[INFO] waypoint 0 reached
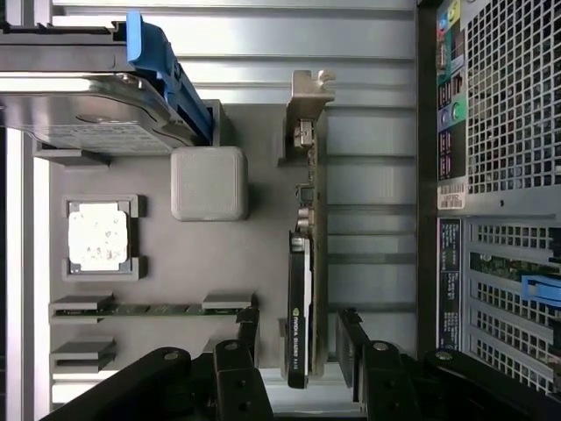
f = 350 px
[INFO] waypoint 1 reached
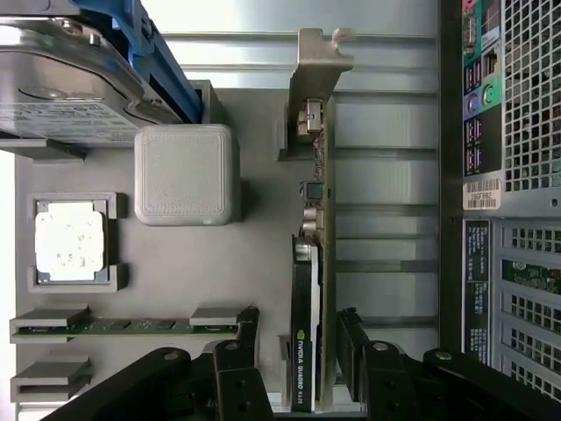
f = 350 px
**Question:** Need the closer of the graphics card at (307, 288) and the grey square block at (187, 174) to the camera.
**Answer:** The grey square block

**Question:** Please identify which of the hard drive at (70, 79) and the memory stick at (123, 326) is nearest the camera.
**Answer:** The hard drive

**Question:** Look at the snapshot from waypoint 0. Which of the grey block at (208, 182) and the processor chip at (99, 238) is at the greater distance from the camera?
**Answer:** The processor chip

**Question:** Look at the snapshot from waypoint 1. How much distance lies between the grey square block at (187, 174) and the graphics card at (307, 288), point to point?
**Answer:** Approx. 8.9 cm

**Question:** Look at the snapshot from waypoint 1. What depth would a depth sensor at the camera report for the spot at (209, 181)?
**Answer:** Approx. 9.5 cm

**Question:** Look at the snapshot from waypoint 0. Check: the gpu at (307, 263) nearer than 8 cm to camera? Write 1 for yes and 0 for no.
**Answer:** 0

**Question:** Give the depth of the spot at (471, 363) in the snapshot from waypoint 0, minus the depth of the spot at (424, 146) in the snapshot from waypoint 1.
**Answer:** -14.7 cm

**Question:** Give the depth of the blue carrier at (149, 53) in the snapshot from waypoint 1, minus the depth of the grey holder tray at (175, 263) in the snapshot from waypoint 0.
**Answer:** -15.7 cm

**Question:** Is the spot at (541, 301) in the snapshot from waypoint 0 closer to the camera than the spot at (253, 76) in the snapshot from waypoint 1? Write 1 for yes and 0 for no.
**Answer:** 1

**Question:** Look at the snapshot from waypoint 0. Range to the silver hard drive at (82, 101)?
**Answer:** Approx. 13.8 cm

